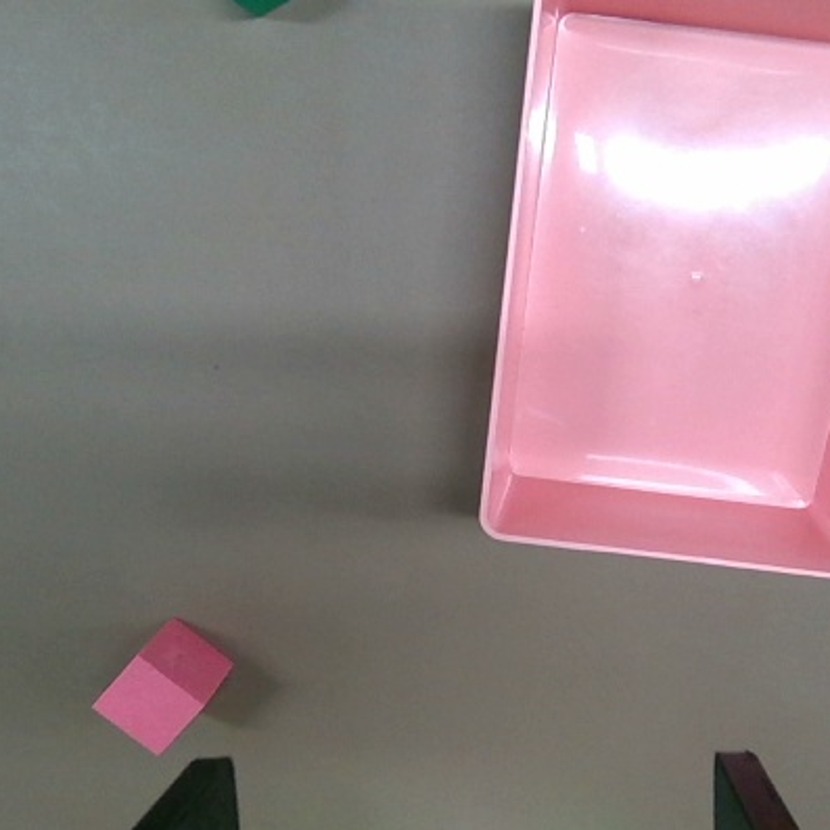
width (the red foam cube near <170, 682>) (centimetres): 5.8
